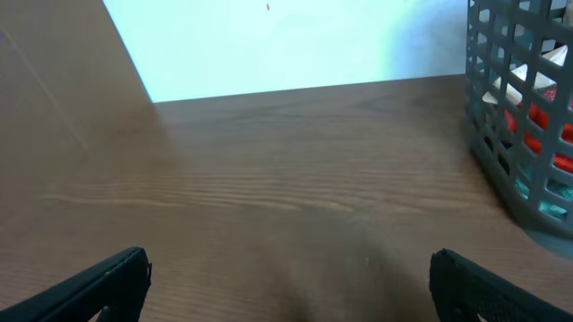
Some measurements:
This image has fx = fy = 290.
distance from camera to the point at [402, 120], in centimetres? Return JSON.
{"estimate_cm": 45.7}
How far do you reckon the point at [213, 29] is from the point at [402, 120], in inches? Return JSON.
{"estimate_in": 16.4}
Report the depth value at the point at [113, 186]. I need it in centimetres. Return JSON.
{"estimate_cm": 46.0}
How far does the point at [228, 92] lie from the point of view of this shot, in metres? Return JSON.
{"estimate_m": 0.681}
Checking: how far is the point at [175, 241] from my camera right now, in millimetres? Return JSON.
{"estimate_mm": 340}
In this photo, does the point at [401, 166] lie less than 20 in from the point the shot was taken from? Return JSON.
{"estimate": true}
